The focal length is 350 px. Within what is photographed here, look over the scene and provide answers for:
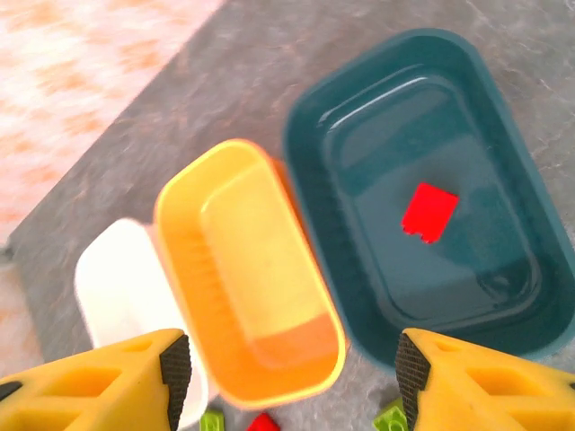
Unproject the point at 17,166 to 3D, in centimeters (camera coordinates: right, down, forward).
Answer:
(-41.1, -6.9, 52.2)

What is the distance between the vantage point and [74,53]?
39.4 cm

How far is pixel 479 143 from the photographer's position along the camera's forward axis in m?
0.29

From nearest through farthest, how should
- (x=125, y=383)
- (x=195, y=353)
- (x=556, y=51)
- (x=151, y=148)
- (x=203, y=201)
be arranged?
(x=125, y=383), (x=556, y=51), (x=195, y=353), (x=203, y=201), (x=151, y=148)

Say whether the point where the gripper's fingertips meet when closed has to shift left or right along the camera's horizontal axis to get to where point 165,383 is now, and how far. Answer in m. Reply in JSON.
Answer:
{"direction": "left", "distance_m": 0.028}

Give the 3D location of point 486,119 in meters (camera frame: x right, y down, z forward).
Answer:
(0.149, -0.071, 0.265)

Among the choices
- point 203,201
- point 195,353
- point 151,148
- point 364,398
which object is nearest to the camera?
point 364,398

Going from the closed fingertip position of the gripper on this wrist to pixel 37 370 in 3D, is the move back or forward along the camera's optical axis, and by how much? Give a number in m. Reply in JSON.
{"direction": "back", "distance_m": 0.026}

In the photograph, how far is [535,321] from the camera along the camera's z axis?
26.1cm

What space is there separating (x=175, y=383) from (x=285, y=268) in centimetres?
30.0

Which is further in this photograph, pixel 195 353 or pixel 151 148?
pixel 151 148

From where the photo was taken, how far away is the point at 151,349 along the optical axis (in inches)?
3.00

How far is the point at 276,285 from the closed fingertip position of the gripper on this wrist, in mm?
299

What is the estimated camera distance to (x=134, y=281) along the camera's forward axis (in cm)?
50.2

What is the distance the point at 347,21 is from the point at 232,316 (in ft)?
1.12

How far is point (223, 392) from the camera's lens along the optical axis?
352 mm

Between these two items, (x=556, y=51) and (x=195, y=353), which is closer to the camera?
(x=556, y=51)

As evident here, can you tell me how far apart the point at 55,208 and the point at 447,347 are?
2.262 feet

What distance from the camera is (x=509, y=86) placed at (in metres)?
0.28

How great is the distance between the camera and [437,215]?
0.28m

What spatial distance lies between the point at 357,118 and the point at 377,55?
75 mm

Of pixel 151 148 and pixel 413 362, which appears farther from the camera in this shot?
pixel 151 148

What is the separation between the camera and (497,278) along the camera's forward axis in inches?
11.26

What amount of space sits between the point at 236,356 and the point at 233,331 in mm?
27

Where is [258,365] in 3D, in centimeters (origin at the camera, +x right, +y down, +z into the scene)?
(-3.7, 17.1, 39.2)

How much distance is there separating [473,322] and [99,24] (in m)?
0.48

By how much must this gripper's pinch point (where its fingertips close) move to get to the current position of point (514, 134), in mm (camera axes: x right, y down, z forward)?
(144, -86, 132)
